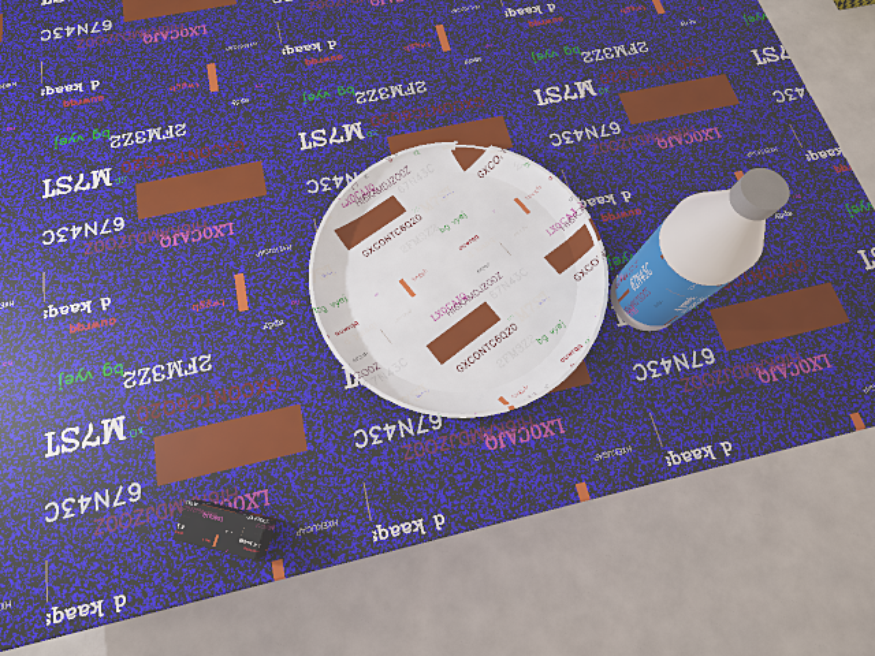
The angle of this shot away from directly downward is 18 degrees.
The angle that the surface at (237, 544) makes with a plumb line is 90 degrees.
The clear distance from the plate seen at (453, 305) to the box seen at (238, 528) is 13 centimeters.
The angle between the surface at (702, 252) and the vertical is 29 degrees.
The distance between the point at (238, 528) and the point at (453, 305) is 26 centimeters.
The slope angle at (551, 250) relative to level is 0 degrees.
